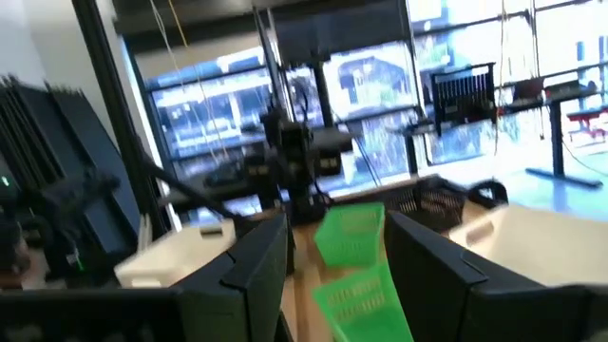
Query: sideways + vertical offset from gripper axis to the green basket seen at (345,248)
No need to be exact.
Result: 50 millimeters to the right / 247 millimeters down.
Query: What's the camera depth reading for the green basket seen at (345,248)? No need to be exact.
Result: 520 millimeters.
